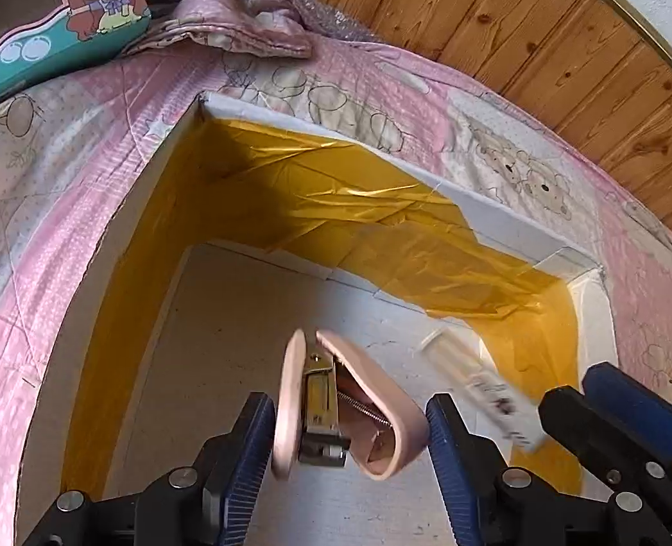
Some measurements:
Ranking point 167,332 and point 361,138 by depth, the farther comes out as point 361,138.
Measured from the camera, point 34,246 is 208 millimetres away.
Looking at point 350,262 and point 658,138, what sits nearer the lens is point 350,262.
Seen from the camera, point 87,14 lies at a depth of 211 millimetres.
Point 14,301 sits 190 millimetres from the camera.
